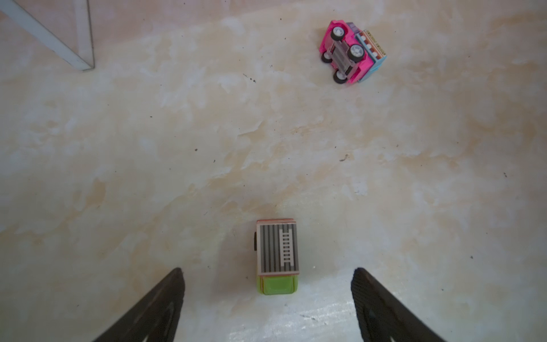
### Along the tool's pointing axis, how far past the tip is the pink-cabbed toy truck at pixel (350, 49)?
Approximately 11.6 cm

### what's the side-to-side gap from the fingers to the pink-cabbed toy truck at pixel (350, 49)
6.5 cm to the right

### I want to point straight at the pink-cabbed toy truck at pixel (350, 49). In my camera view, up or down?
Up

